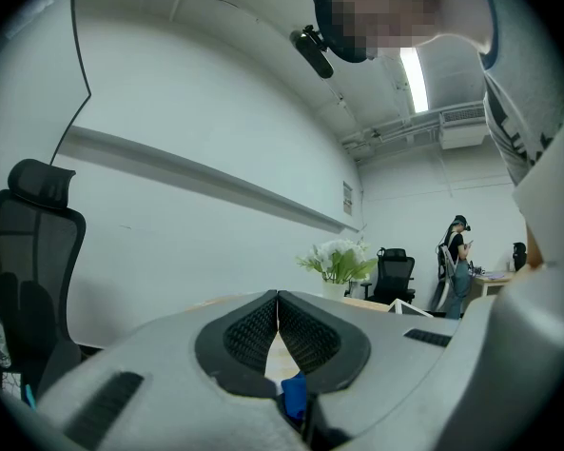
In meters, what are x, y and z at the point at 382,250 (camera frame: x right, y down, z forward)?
(1.550, 0.393, 1.956)

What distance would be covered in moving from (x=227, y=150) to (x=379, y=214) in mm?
2669

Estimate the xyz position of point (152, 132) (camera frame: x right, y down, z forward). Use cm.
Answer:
(-78.3, -56.5, 58.5)

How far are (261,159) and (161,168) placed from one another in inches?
30.15

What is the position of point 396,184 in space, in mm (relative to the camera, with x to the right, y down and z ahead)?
(2127, -753, 2229)

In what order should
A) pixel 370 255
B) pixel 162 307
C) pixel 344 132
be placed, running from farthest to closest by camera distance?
pixel 370 255 → pixel 344 132 → pixel 162 307

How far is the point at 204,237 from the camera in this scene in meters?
0.95

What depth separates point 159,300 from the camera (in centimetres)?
70.3

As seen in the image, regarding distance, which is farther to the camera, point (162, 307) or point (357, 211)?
point (357, 211)

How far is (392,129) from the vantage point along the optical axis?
1.92 metres

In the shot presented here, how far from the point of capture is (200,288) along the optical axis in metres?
0.90

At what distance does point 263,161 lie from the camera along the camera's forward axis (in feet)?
3.77

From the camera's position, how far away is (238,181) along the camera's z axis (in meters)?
1.04

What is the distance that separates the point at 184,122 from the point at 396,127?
10.142 ft

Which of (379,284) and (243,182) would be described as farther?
(379,284)

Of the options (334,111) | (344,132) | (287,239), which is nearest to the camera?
(287,239)

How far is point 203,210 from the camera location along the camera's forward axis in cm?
94.6

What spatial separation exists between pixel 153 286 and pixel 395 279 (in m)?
2.37

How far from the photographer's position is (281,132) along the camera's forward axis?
1303 millimetres

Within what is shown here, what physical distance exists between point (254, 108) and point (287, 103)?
0.60m

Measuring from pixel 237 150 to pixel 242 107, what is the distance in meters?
0.47

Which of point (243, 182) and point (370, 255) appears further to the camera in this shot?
point (370, 255)

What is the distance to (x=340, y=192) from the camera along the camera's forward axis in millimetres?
2104
